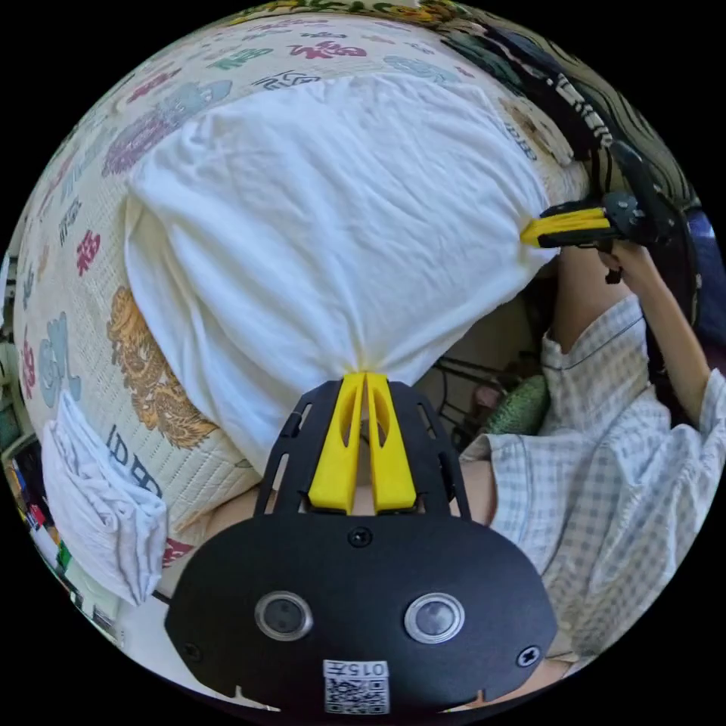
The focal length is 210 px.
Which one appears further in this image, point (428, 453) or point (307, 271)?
point (307, 271)

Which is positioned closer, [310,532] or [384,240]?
[310,532]

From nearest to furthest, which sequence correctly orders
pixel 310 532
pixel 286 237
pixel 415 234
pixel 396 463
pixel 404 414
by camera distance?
pixel 310 532
pixel 396 463
pixel 404 414
pixel 286 237
pixel 415 234

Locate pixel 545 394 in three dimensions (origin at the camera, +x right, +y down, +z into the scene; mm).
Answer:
(269, 34, 247)

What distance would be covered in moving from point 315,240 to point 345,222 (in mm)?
27

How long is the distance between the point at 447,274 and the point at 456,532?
7.15 inches

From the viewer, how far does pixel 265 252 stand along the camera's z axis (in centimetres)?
12.3

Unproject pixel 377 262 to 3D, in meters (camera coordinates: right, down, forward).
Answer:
(0.010, -0.083, 0.149)

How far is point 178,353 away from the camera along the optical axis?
11.9cm

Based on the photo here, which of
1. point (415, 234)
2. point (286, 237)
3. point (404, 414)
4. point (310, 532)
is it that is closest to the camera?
point (310, 532)

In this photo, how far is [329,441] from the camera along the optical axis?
3.17 inches

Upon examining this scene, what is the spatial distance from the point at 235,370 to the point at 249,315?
4.3 centimetres

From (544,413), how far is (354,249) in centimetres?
33.3

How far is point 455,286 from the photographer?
17.3 cm

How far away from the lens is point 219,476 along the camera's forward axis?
151 mm

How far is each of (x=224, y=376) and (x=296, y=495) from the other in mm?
116

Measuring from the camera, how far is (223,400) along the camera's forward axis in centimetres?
13.0

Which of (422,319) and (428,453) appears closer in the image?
(428,453)

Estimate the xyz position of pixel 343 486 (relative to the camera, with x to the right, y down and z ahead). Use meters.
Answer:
(-0.007, 0.038, 0.065)

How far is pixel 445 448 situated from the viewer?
0.249ft

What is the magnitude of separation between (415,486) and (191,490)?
20.9 cm

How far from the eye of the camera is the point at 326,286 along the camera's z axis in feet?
0.47

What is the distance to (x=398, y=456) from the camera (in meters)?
0.07
